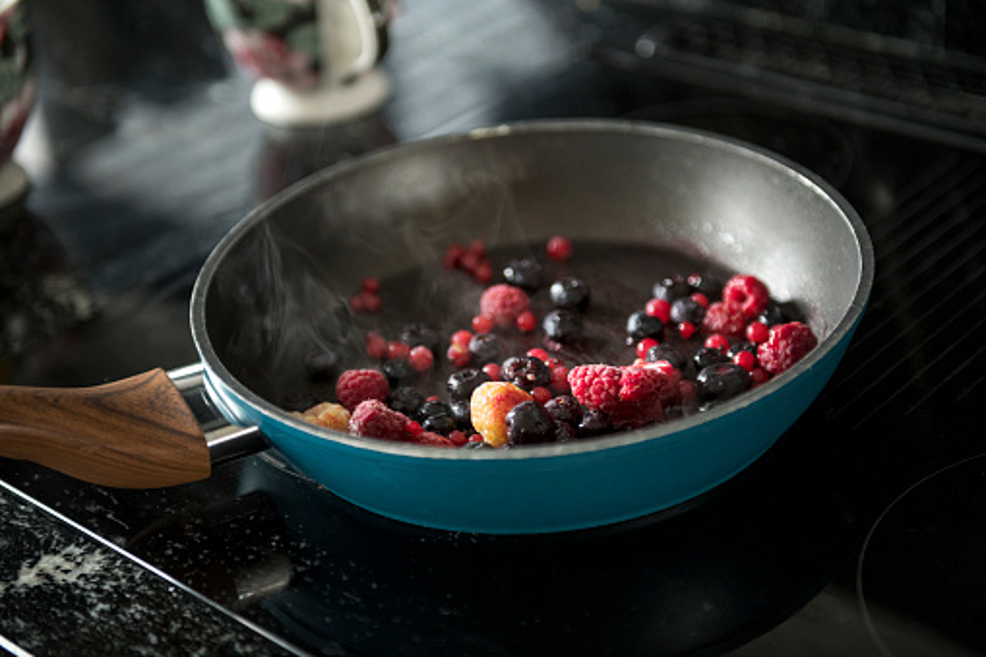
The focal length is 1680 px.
(1) Estimate how far from the lens the stainless steel pan rim at 574,446 is. I need it in inches. Round it. Format: JSON
Solution: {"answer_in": 20}
(2) Camera-to-raspberry at 494,409 range? I need it in inches. Round it. Format: JSON
Solution: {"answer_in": 23}
(3) Between the red raspberry at 785,345 and the spot at pixel 746,90, what's the distance? I need it in inches. Round it. Format: JSON
Solution: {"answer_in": 10}
(4) I need to know which is nearer the camera, the red raspberry at 785,345 or the spot at pixel 746,90. Format: JSON
Solution: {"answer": "red raspberry at 785,345"}
(5) Tell me the distance from the viewpoint to the spot at pixel 971,320. I need it in inches. Round it. Format: JSON
Solution: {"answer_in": 26}
